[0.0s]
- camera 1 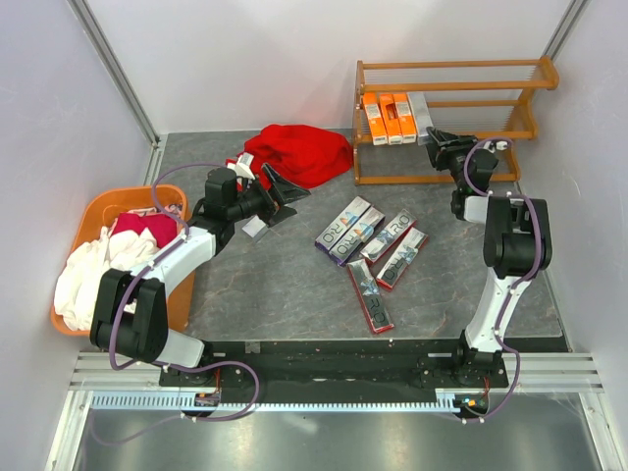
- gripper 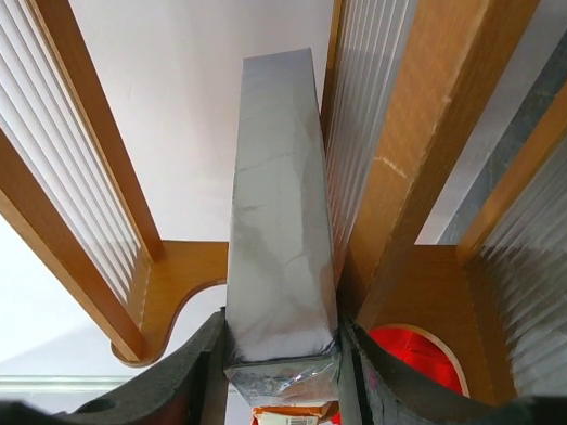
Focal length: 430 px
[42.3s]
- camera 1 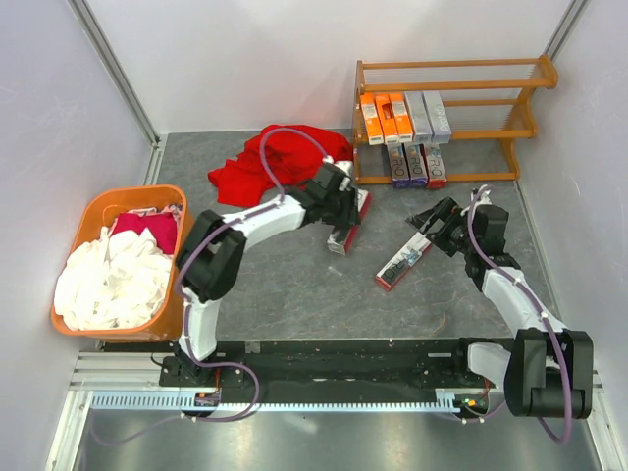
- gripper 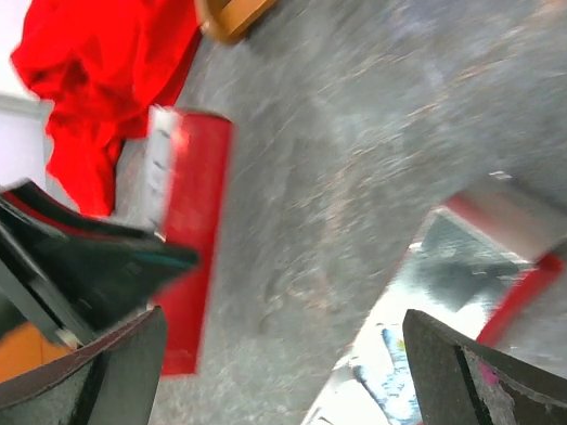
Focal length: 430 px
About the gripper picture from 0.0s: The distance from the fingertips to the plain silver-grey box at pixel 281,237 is 3 cm.
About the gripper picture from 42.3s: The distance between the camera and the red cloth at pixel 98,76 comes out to 46 cm.
